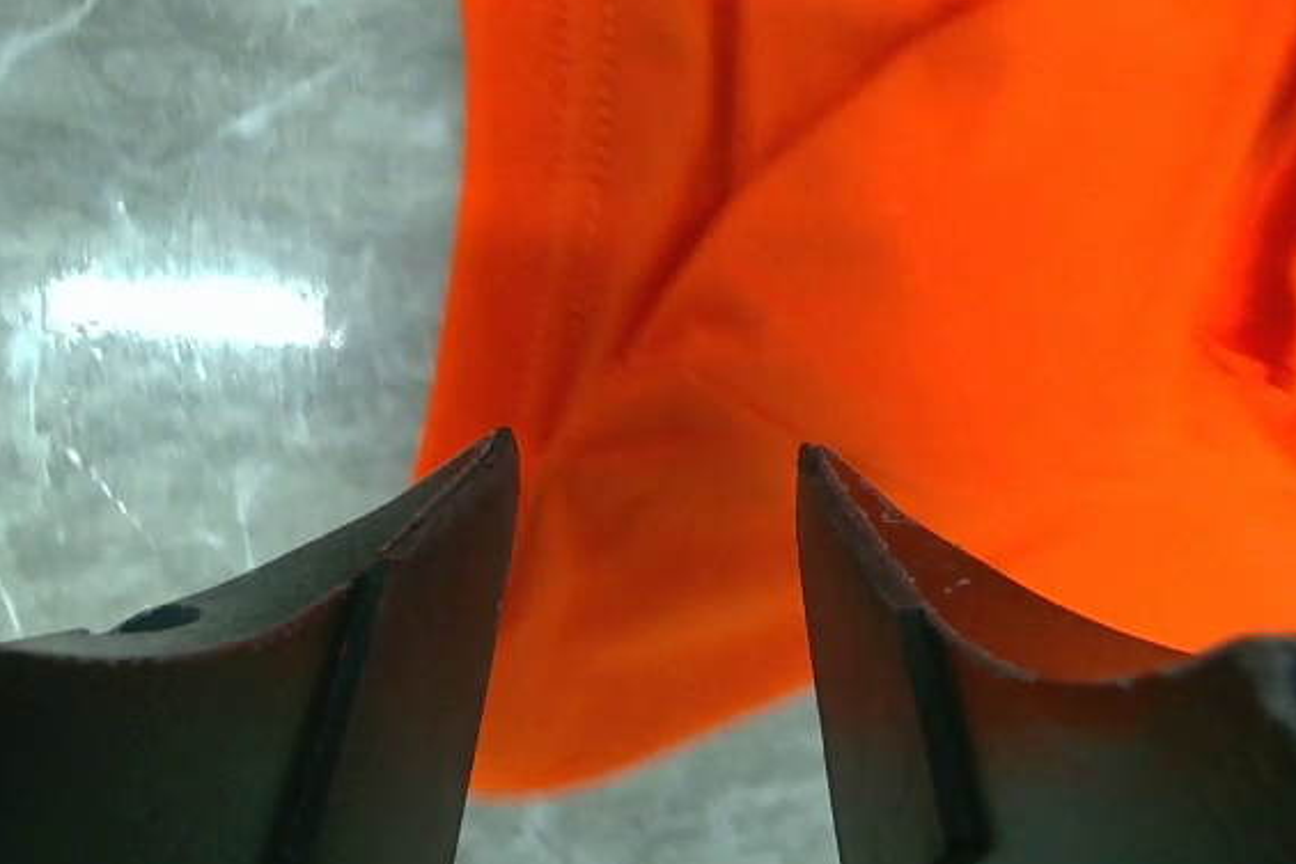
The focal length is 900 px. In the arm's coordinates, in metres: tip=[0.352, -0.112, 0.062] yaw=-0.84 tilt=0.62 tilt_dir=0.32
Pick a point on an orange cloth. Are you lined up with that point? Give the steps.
Orange cloth: at (966, 143)
Spot straight below the gripper: (615, 386)
Gap right in the image ≈ 0.070 m
Gap up in the image ≈ 0.048 m
Image right, in the arm's axes = (cos(yaw), sin(yaw)) = (cos(-0.84), sin(-0.84)) = (0.667, -0.745)
Image up, in the arm's axes = (-sin(yaw), cos(yaw)) = (0.745, 0.667)
Move = gap right · image right + gap up · image up = 0.070 · (0.667, -0.745) + 0.048 · (0.745, 0.667) = (0.082, -0.020) m
Target = tip + move = (0.352, -0.112) + (0.082, -0.020) = (0.434, -0.132) m
Length of the move = √(0.082² + (-0.020)²) = 0.084 m
Lined up (within 0.02 m)? 0.084 ≥ 0.02, so no
